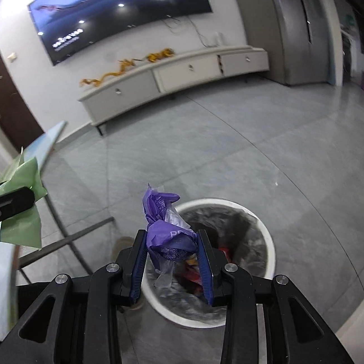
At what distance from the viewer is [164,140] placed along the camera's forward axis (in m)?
1.035

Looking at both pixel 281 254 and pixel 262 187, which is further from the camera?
pixel 262 187

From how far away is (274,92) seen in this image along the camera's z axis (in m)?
1.219

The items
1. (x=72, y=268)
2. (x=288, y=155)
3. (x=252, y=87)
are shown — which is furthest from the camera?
(x=252, y=87)

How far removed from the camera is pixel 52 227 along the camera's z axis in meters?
0.777

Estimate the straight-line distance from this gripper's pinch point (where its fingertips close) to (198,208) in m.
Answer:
0.221

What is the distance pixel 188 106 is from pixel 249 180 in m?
0.891

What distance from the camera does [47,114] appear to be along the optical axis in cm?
124.4

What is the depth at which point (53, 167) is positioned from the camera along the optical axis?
129.5 centimetres

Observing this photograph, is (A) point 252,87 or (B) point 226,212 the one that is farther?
(A) point 252,87

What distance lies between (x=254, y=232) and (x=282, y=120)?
960 mm

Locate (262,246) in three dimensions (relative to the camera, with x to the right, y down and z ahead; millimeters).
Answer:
(135, 104, 250)

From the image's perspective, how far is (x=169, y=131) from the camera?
3.595 feet

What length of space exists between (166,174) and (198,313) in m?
0.672

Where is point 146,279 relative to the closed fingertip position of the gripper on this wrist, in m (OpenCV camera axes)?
(-0.054, 0.128, 0.136)

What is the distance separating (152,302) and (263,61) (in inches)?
76.52

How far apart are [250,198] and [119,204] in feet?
1.868

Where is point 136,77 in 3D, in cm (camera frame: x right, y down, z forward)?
(-33.9, -82.9, 115.1)

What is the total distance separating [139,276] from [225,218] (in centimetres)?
26.3

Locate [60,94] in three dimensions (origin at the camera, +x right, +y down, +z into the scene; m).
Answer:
(-1.128, -0.856, 1.180)

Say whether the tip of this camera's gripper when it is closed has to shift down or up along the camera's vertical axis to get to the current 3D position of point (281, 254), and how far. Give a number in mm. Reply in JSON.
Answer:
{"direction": "down", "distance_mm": 181}

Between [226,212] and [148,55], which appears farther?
[148,55]

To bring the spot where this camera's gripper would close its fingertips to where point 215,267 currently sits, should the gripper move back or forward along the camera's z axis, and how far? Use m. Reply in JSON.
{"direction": "back", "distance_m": 0.051}

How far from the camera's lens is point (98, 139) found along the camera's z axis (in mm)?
1340

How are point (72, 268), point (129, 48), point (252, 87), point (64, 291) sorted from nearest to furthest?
point (64, 291), point (72, 268), point (129, 48), point (252, 87)

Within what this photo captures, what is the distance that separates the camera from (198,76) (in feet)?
4.263

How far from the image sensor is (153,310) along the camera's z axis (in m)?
0.423
